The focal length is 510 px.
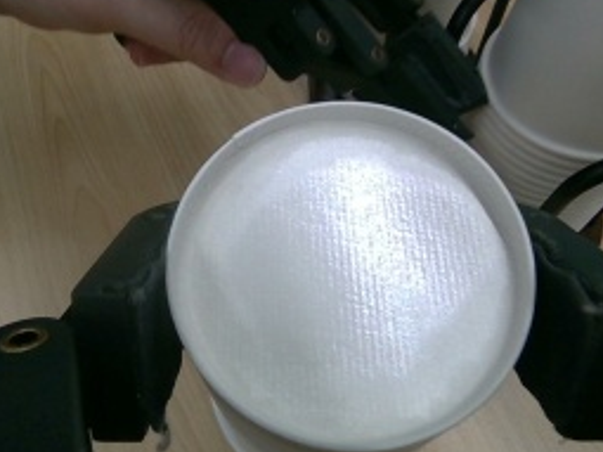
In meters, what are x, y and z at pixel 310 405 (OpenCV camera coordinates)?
(0.001, 0.024, 0.070)

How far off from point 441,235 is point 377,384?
2.5cm

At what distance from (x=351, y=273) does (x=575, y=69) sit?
0.124 metres

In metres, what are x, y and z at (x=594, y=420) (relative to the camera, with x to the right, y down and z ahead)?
(0.043, 0.028, 0.075)

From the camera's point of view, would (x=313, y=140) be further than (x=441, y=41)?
No

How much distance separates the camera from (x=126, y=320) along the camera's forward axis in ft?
0.227

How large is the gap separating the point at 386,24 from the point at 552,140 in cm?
7.1

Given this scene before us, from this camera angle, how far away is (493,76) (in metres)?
0.191

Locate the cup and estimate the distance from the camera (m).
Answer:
(348,287), 0.077 m

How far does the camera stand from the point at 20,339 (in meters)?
0.068

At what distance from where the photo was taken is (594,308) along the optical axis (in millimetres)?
71

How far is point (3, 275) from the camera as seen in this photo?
289mm

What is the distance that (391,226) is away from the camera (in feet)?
0.266

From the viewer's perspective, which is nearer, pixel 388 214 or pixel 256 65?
pixel 388 214

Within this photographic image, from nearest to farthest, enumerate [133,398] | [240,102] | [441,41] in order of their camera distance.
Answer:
[133,398]
[441,41]
[240,102]

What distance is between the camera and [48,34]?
1.207 feet

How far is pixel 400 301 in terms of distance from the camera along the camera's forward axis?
76 mm

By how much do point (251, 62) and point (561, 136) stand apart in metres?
0.111
